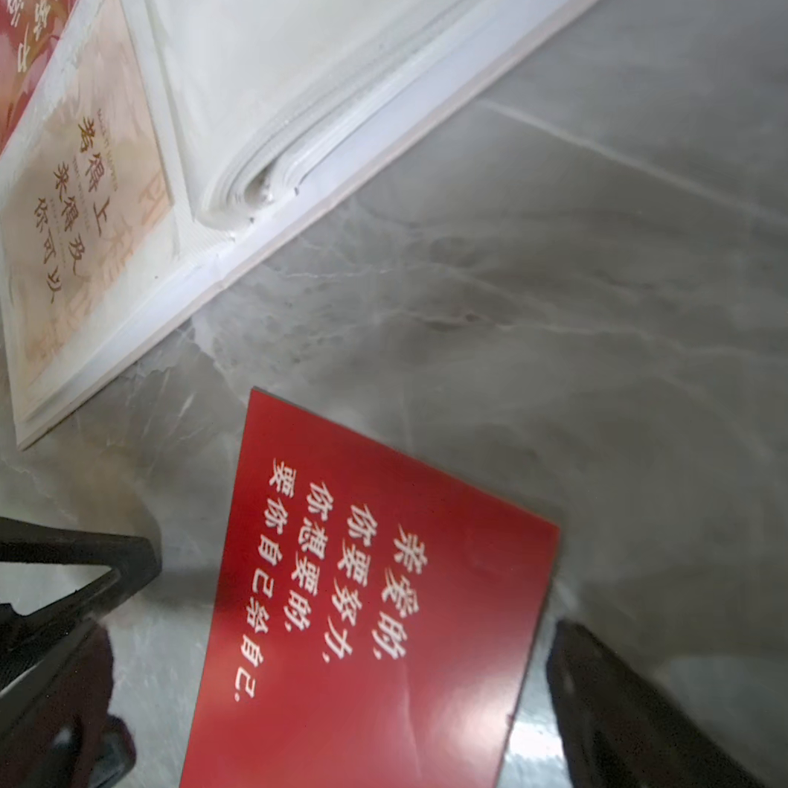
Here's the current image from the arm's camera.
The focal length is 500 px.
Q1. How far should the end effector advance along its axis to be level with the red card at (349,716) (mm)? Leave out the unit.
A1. 16

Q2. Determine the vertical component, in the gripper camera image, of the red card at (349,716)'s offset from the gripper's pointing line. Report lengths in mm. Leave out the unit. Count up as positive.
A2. -47

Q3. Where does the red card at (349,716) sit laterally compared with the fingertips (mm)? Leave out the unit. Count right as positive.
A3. 5

